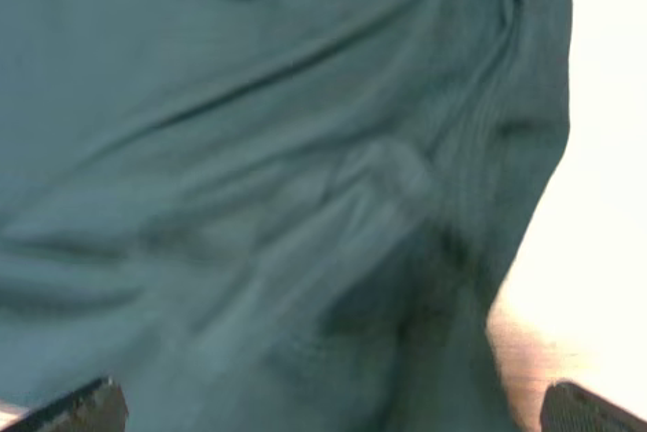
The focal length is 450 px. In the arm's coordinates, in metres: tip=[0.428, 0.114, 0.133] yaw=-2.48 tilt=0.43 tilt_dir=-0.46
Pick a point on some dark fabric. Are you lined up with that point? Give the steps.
Dark fabric: pixel (221, 178)
Spot straight below the gripper: (384, 298)
Gap right in the image ≈ -0.090 m
Gap up in the image ≈ 0.061 m
Image right, in the arm's axes = (cos(yaw), sin(yaw)) = (cos(-2.48), sin(-2.48)) = (-0.789, -0.614)
Image up, in the arm's axes = (-sin(yaw), cos(yaw)) = (0.614, -0.789)
Move = gap right * image right + gap up * image up = -0.090 * (-0.789, -0.614) + 0.061 * (0.614, -0.789) = (0.108, 0.007) m
New position = tip + move = (0.428, 0.114) + (0.108, 0.007) = (0.536, 0.121) m
Length of the move = sqrt(0.108^2 + 0.007^2) = 0.108 m
Lined up (within 0.02 m)? 0.108 >= 0.02, so no
